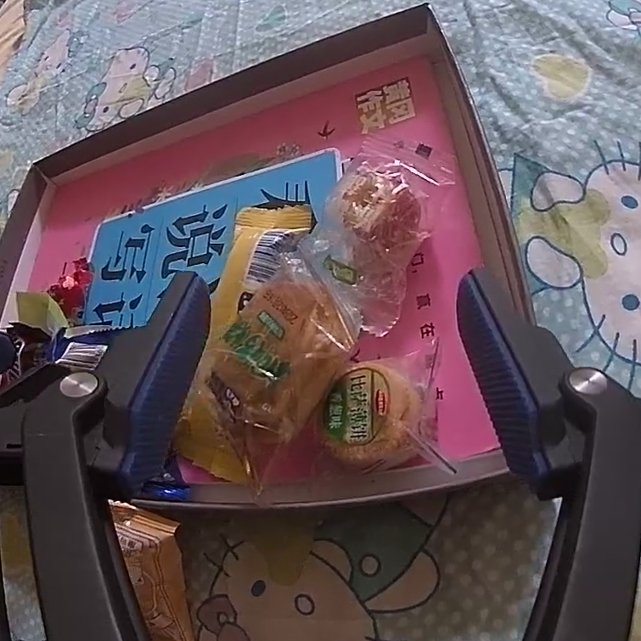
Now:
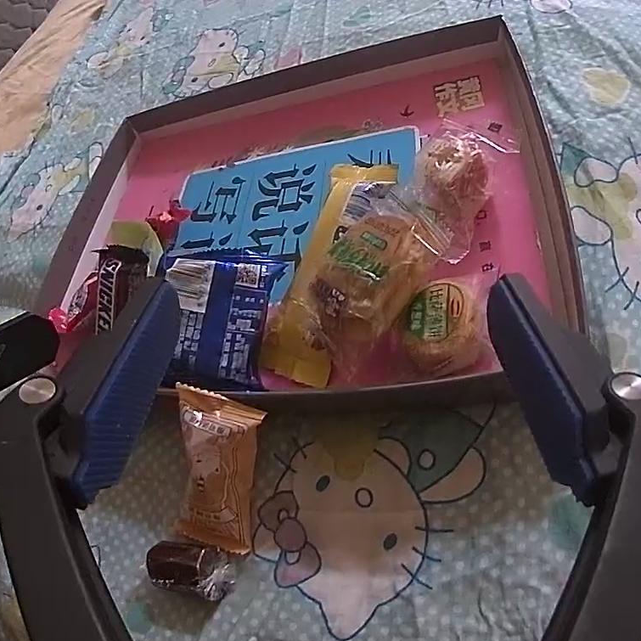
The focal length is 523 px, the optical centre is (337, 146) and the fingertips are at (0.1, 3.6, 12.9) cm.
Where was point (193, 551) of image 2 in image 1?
out of view
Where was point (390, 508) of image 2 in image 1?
[335, 616]
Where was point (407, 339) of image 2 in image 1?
[326, 439]
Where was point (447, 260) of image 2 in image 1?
[372, 333]
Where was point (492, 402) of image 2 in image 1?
[444, 497]
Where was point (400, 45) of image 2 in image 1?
[316, 50]
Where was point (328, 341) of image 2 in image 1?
[236, 442]
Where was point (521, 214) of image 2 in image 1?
[467, 249]
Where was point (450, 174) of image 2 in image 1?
[368, 222]
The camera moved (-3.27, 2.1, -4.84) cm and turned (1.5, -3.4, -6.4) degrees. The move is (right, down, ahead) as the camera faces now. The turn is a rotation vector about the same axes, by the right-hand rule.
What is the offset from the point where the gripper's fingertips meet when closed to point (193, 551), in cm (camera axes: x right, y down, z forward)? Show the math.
Same point in image 1: out of view, so can't triangulate
Depth ≈ 16.1 cm
Right of the camera ≈ -5.9 cm
Down from the camera ≈ 16.7 cm
Offset = (right, down, depth) - fingertips = (-5.9, 16.7, 16.1) - (0.1, 3.6, 12.9) = (-6.0, 13.1, 3.2) cm
Is that point where the fingertips would close? no
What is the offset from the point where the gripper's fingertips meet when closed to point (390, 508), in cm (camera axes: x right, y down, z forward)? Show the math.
Same point in image 1: (335, 616)
Lens distortion: too large to triangulate
Depth ≈ 16.9 cm
Right of the camera ≈ 2.1 cm
Down from the camera ≈ 14.2 cm
Offset = (right, down, depth) - fingertips = (2.1, 14.2, 16.9) - (0.1, 3.6, 12.9) = (2.0, 10.6, 4.0) cm
Is that point where the fingertips would close? no
